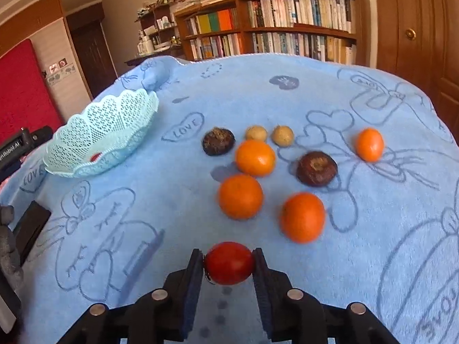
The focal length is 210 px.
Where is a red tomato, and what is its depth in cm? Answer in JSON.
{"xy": [229, 263], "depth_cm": 10.2}
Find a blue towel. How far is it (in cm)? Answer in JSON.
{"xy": [382, 215], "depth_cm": 15.8}
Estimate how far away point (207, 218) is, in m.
0.192
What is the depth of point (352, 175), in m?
0.194
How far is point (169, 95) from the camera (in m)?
0.407
